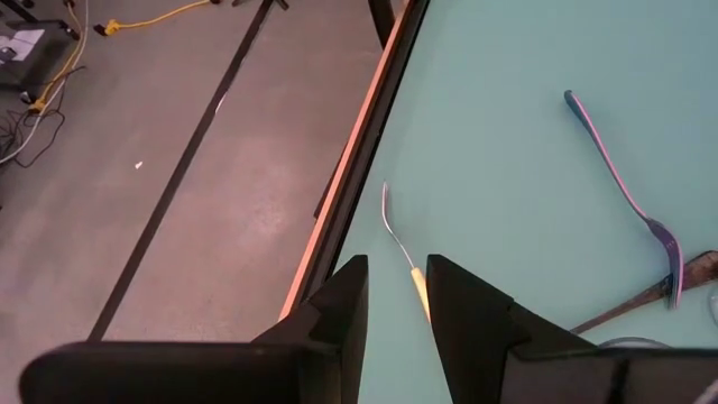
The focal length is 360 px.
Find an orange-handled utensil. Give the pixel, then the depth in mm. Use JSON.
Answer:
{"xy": [417, 285], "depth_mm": 312}

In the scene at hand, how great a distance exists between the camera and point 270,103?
64.74 inches

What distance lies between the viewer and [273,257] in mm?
1337

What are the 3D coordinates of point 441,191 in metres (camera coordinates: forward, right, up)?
(0.350, 0.076, 0.014)

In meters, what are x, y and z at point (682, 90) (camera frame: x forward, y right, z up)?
(0.323, 0.288, 0.104)

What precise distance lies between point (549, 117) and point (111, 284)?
1735 millimetres

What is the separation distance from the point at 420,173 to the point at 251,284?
3.629ft

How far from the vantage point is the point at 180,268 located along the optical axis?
1.435 m

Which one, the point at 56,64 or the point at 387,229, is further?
the point at 56,64

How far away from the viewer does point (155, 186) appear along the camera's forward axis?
164.7 cm

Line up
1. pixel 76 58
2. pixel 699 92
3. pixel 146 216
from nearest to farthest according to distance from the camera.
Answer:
pixel 699 92
pixel 146 216
pixel 76 58

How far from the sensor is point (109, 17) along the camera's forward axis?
2.359 meters

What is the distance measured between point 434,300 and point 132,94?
7.723 feet

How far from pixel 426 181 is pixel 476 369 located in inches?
11.65

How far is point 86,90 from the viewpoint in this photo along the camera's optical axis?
211.2 centimetres

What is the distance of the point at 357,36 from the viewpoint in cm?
165.5

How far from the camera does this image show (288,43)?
5.803 feet

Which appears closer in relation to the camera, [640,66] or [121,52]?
[640,66]
